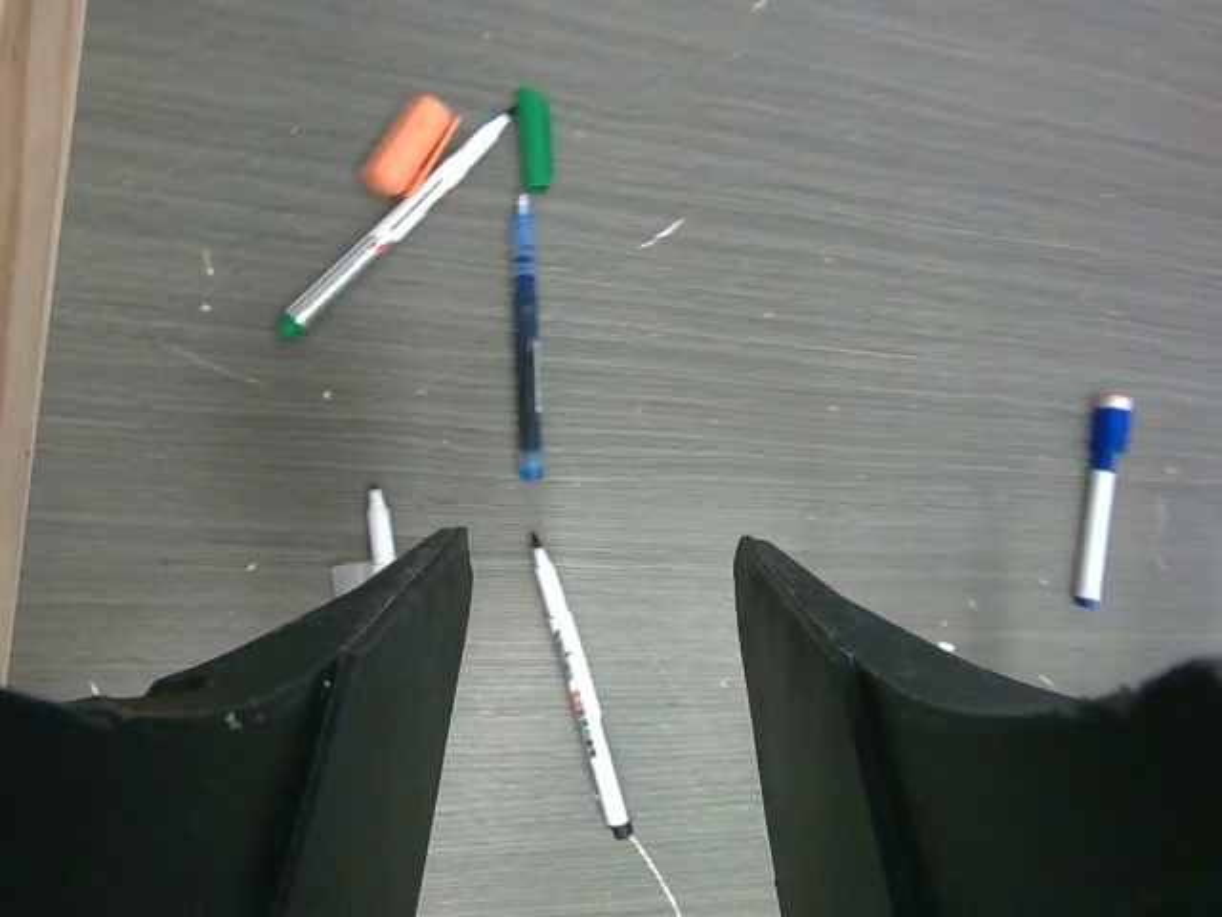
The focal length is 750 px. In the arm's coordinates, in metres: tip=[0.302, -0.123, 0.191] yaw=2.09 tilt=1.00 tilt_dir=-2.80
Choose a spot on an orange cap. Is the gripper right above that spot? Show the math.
Orange cap: at (409, 151)
Going straight down, the gripper lands at: (494, 538)
Error right in the image: about -0.041 m
Error up in the image: about 0.149 m
Image right, in the arm's axes = (cos(yaw), sin(yaw)) = (cos(2.09), sin(2.09)) = (-0.496, 0.868)
Image up, in the arm's axes = (-sin(yaw), cos(yaw)) = (-0.868, -0.496)
Move = error right * image right + error up * image up = -0.041 * (-0.496, 0.868) + 0.149 * (-0.868, -0.496) = (-0.109, -0.109) m
Goal = tip + move = (0.302, -0.123) + (-0.109, -0.109) = (0.193, -0.232) m
Distance to move = sqrt((-0.109)^2 + (-0.109)^2) = 0.154 m
Lined up (within 0.02 m)? 0.154 >= 0.02, so no
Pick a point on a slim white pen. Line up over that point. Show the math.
Slim white pen: at (583, 696)
Going straight down, the gripper lands at: (494, 538)
Error right in the image: about 0.038 m
Error up in the image: about -0.066 m
Image right, in the arm's axes = (cos(yaw), sin(yaw)) = (cos(2.09), sin(2.09)) = (-0.496, 0.868)
Image up, in the arm's axes = (-sin(yaw), cos(yaw)) = (-0.868, -0.496)
Move = error right * image right + error up * image up = 0.038 * (-0.496, 0.868) + (-0.066) * (-0.868, -0.496) = (0.038, 0.066) m
Goal = tip + move = (0.302, -0.123) + (0.038, 0.066) = (0.340, -0.057) m
Distance to move = sqrt(0.038^2 + 0.066^2) = 0.076 m
Lined up before the move (within 0.02 m)? 0.076 >= 0.02, so no
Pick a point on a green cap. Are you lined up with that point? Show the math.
Green cap: at (531, 109)
Going straight down, the gripper lands at: (494, 538)
Error right in the image: about 0.008 m
Error up in the image: about 0.177 m
Image right, in the arm's axes = (cos(yaw), sin(yaw)) = (cos(2.09), sin(2.09)) = (-0.496, 0.868)
Image up, in the arm's axes = (-sin(yaw), cos(yaw)) = (-0.868, -0.496)
Move = error right * image right + error up * image up = 0.008 * (-0.496, 0.868) + 0.177 * (-0.868, -0.496) = (-0.158, -0.081) m
Goal = tip + move = (0.302, -0.123) + (-0.158, -0.081) = (0.144, -0.204) m
Distance to move = sqrt((-0.158)^2 + (-0.081)^2) = 0.178 m
Lined up (within 0.02 m)? 0.178 >= 0.02, so no
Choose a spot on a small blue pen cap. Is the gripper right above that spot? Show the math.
Small blue pen cap: at (1114, 409)
Going straight down, the gripper lands at: (494, 538)
Error right in the image: about 0.310 m
Error up in the image: about 0.067 m
Image right, in the arm's axes = (cos(yaw), sin(yaw)) = (cos(2.09), sin(2.09)) = (-0.496, 0.868)
Image up, in the arm's axes = (-sin(yaw), cos(yaw)) = (-0.868, -0.496)
Move = error right * image right + error up * image up = 0.310 * (-0.496, 0.868) + 0.067 * (-0.868, -0.496) = (-0.212, 0.236) m
Goal = tip + move = (0.302, -0.123) + (-0.212, 0.236) = (0.090, 0.113) m
Distance to move = sqrt((-0.212)^2 + 0.236^2) = 0.317 m
Lined up (within 0.02 m)? 0.317 >= 0.02, so no
